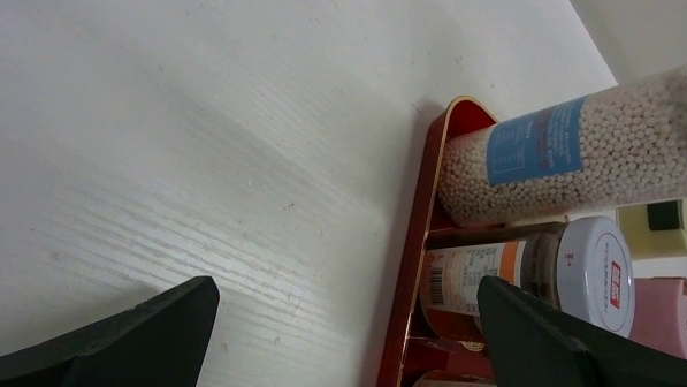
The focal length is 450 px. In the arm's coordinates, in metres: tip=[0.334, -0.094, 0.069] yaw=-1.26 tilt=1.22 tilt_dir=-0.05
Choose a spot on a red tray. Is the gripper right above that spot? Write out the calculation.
Red tray: at (415, 359)
Where the gripper would land: (254, 295)
Error right in the picture ≈ 0.103 m
Error up in the picture ≈ -0.032 m
Picture right, in the arm's axes = (cos(yaw), sin(yaw)) = (cos(-1.26), sin(-1.26)) = (0.306, -0.952)
Picture up, in the arm's axes = (-sin(yaw), cos(yaw)) = (0.952, 0.306)
Move = error right × picture right + error up × picture up = 0.103 × (0.306, -0.952) + (-0.032) × (0.952, 0.306) = (0.001, -0.108) m
Goal = tip + move = (0.334, -0.094) + (0.001, -0.108) = (0.335, -0.202) m
Length of the move = √(0.001² + (-0.108)²) = 0.108 m
Lined up (within 0.02 m)? 0.108 ≥ 0.02, so no
